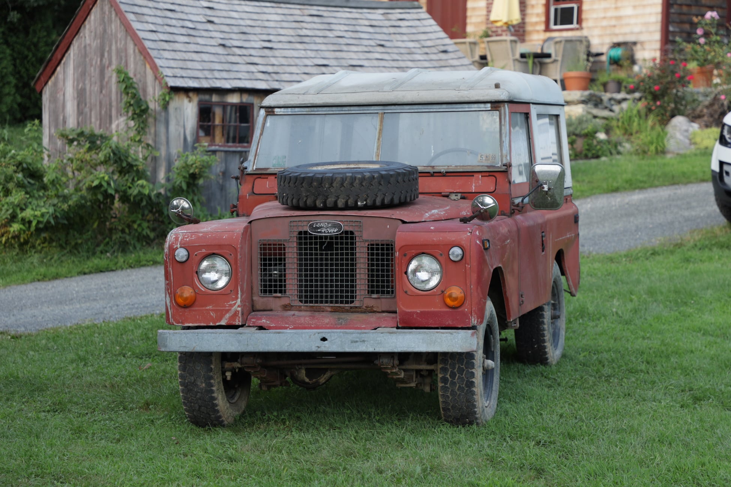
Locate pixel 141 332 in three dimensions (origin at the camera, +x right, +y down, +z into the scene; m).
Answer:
(-1.94, 0.77, 7.83)

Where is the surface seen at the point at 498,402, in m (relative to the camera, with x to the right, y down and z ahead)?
(0.83, 1.00, 5.66)

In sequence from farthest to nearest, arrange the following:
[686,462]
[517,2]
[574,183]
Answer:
1. [517,2]
2. [574,183]
3. [686,462]

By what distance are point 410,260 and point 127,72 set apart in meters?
9.29

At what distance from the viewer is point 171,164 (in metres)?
13.3

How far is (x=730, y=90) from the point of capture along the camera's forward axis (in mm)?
19234

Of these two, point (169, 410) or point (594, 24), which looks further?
point (594, 24)

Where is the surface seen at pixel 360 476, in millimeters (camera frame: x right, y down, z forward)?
(-25, 1136, 4406)

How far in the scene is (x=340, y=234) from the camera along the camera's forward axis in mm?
4984

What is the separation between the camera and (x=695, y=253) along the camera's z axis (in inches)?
440

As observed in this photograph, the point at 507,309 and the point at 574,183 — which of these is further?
the point at 574,183

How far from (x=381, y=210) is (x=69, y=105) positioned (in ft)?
34.6

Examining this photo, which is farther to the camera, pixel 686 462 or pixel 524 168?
pixel 524 168

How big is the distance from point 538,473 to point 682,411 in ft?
4.58

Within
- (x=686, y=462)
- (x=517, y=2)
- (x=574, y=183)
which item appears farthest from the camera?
(x=517, y=2)

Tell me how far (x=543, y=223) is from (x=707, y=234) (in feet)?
22.7

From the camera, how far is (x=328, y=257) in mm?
5043

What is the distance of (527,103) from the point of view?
6.21m

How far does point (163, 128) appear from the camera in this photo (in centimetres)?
1310

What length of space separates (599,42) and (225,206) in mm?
12077

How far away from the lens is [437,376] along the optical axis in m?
5.07

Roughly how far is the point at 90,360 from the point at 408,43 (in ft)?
36.8

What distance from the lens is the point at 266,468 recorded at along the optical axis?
4.54 metres
